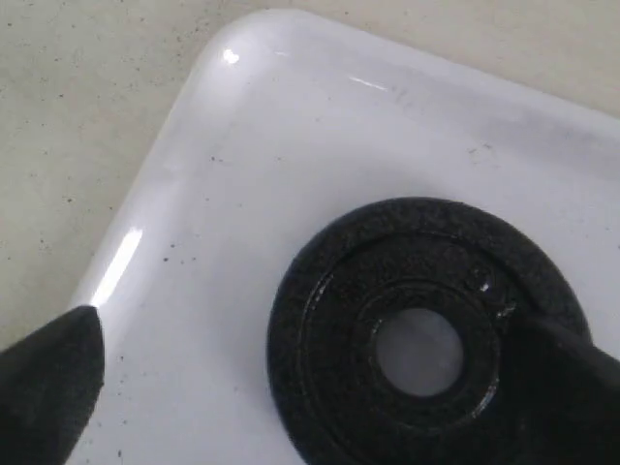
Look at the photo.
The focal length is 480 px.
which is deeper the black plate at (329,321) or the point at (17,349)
black plate at (329,321)
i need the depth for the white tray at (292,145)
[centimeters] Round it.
17
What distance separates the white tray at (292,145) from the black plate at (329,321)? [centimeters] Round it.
6
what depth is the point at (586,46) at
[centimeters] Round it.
16
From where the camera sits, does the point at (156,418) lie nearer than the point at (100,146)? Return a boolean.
True
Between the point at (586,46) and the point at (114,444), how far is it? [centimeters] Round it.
21
